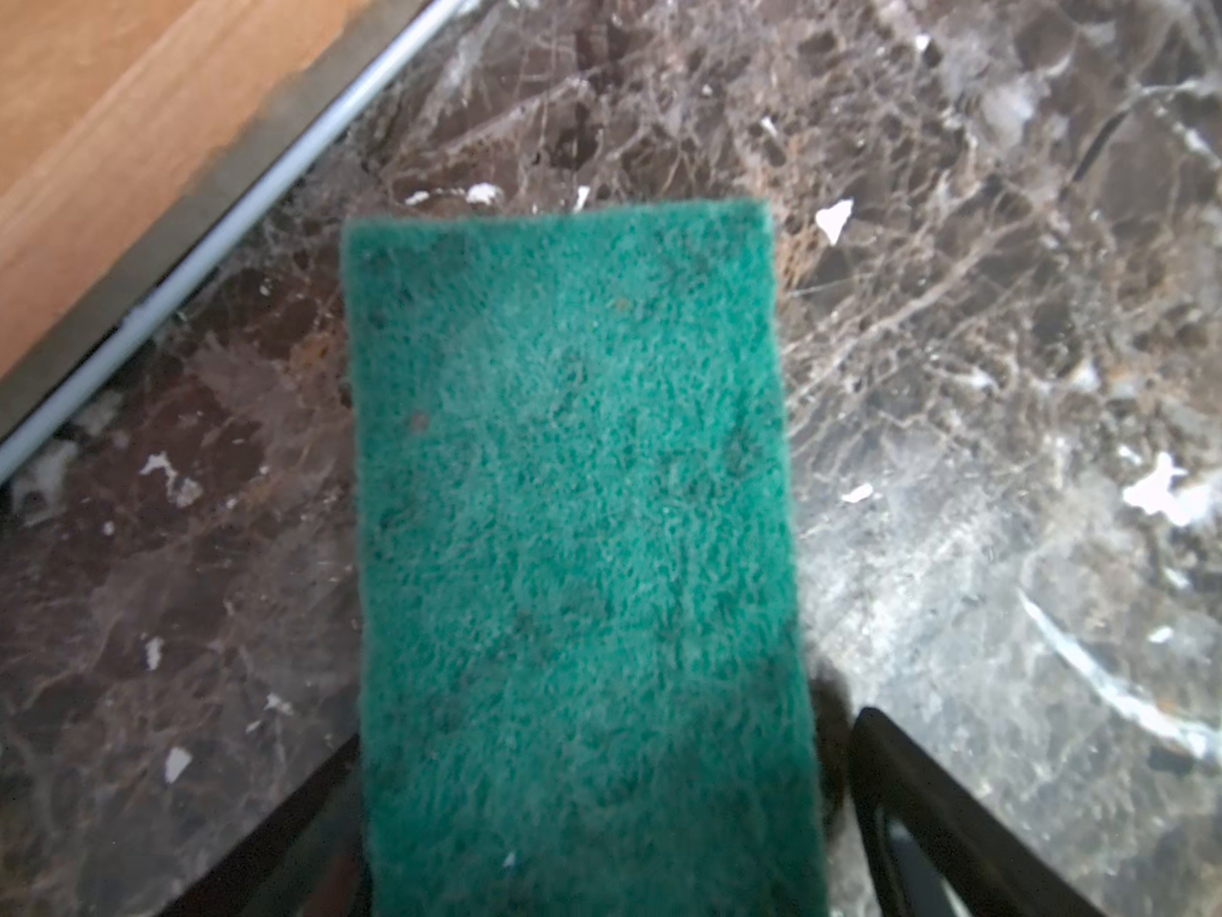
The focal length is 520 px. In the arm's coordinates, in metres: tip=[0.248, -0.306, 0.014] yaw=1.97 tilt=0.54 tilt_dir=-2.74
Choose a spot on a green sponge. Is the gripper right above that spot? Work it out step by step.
Green sponge: pixel (589, 766)
Where the gripper would land: (619, 741)
Error right in the image ≈ -0.004 m
Error up in the image ≈ 0.004 m
Image right, in the arm's axes = (cos(yaw), sin(yaw)) = (cos(1.97), sin(1.97)) = (-0.389, 0.921)
Image up, in the arm's axes = (-sin(yaw), cos(yaw)) = (-0.921, -0.389)
Move = error right * image right + error up * image up = -0.004 * (-0.389, 0.921) + 0.004 * (-0.921, -0.389) = (-0.002, -0.005) m
Target = tip + move = (0.248, -0.306) + (-0.002, -0.005) = (0.246, -0.311) m
Length of the move = sqrt((-0.002)^2 + (-0.005)^2) = 0.005 m
Lined up (within 0.02 m)? 0.005 < 0.02, so yes
